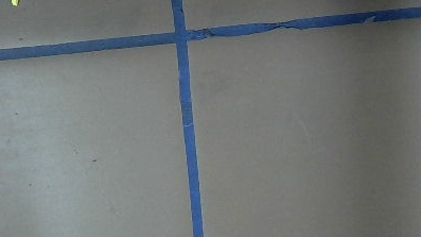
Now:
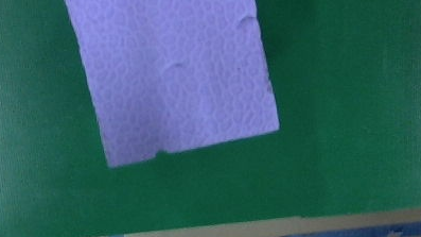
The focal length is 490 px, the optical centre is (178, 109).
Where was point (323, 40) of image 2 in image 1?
out of view
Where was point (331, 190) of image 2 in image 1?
out of view
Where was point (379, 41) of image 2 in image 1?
out of view
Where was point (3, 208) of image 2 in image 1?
out of view
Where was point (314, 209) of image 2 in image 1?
out of view
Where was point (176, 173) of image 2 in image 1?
out of view
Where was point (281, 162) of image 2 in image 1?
out of view
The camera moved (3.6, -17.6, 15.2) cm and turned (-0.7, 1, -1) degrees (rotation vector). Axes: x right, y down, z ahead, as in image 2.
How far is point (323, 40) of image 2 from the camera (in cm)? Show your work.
Same point in image 1: out of view, so can't triangulate
Estimated depth ~ 22.3 cm
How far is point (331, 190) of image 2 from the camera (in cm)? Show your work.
Same point in image 1: out of view, so can't triangulate
Estimated depth ~ 23.5 cm
